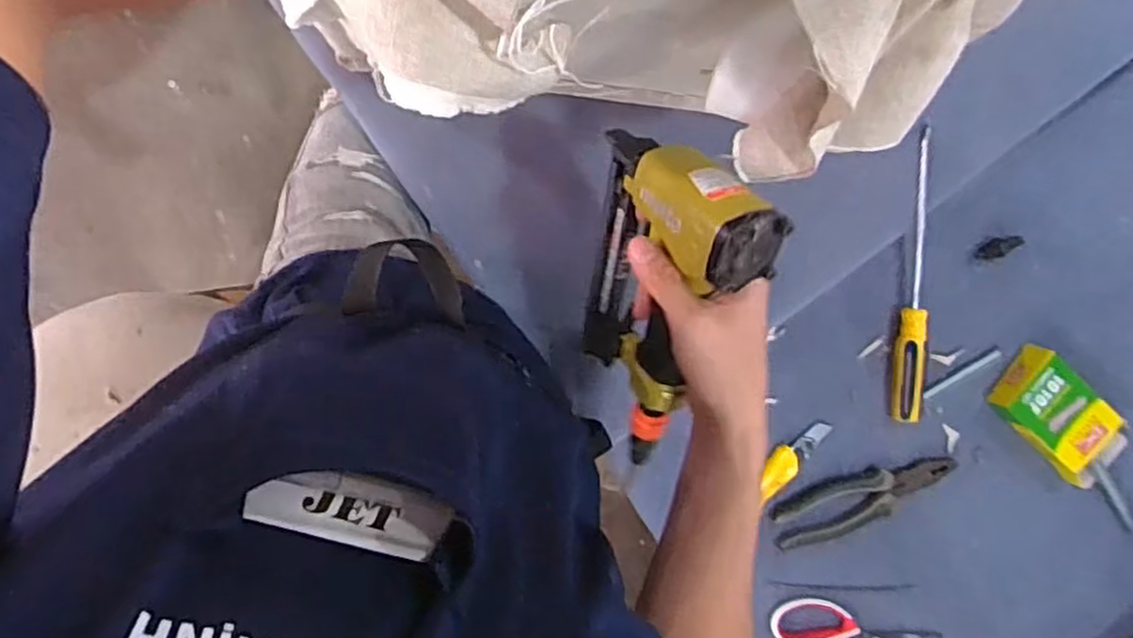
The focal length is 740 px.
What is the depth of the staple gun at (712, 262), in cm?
50.1
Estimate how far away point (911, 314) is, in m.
0.721
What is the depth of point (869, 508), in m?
0.772
